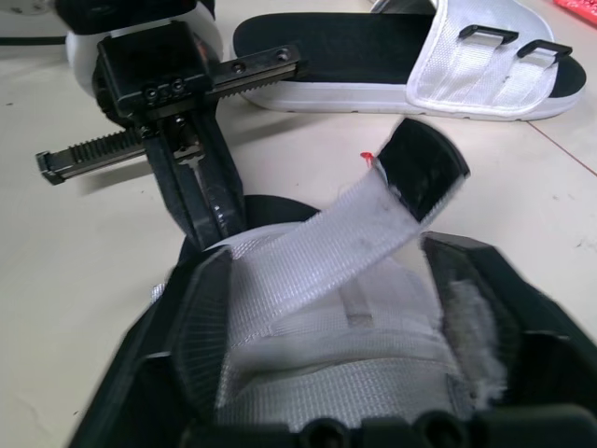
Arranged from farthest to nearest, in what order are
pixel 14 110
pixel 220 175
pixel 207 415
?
pixel 14 110, pixel 220 175, pixel 207 415

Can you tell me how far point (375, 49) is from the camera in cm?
24.8

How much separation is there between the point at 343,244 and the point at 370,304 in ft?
0.061

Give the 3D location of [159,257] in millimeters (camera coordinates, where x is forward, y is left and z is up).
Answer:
(162, 62, -13)

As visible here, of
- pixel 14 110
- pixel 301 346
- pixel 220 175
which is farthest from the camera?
pixel 14 110

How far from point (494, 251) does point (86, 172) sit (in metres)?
0.168

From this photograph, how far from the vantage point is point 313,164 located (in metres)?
0.208

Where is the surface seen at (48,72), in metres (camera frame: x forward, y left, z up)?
(0.220, 0.154, 0.095)

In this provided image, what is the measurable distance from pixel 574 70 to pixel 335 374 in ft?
0.991

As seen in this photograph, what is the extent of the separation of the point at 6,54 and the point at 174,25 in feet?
0.533

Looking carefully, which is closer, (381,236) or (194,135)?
(381,236)

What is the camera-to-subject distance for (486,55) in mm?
225

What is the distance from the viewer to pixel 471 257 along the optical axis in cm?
7.8

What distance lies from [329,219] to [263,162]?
10.3 centimetres

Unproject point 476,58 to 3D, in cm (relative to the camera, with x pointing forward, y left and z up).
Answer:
(22.6, -11.0, 10.6)

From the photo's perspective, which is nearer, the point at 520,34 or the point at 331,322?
the point at 331,322

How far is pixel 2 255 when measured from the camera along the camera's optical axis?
0.506 feet

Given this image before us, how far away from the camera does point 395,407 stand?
0.080 m

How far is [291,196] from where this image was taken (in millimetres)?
193

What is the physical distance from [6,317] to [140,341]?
117mm

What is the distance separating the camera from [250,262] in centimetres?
11.1

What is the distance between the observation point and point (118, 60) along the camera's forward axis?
0.127m
